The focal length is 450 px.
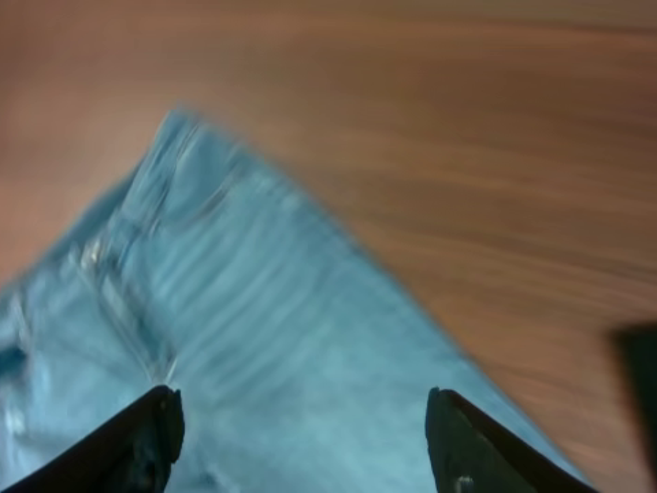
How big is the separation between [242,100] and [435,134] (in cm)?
21.1

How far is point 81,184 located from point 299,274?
284 millimetres

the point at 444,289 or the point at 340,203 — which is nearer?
the point at 444,289

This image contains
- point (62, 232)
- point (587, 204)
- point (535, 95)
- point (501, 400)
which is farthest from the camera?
point (62, 232)

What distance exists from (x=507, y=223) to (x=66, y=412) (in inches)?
17.99

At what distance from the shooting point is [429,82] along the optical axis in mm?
450

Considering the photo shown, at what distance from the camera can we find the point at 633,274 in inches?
14.72

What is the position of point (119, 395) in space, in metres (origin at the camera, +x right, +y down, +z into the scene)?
(-0.203, 0.144, 0.419)

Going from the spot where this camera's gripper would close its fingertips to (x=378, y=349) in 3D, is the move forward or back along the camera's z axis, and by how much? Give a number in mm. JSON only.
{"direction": "forward", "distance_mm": 297}

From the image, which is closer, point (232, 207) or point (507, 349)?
point (507, 349)

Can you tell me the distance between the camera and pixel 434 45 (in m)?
0.460

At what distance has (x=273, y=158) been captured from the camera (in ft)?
1.506

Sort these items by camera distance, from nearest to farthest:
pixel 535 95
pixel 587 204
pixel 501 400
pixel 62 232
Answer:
pixel 501 400, pixel 587 204, pixel 535 95, pixel 62 232

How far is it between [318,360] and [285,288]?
0.074 m

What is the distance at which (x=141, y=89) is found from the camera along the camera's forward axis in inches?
20.27

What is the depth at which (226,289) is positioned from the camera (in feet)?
1.409

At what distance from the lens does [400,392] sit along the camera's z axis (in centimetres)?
37.9

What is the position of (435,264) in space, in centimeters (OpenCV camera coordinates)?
(9.5, 1.6, 40.2)

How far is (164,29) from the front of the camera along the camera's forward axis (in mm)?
532

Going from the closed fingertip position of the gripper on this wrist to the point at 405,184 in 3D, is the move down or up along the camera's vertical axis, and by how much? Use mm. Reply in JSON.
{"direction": "up", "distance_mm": 94}

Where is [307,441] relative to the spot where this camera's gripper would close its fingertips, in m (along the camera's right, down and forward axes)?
(-0.013, 0.133, 0.285)

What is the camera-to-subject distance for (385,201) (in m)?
0.426

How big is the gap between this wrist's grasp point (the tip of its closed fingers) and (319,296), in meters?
0.318

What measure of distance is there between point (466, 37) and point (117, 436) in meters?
0.489

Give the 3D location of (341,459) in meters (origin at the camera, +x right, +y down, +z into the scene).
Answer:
(0.011, 0.178, 0.372)

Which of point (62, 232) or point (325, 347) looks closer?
point (325, 347)

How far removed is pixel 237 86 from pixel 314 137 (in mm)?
114
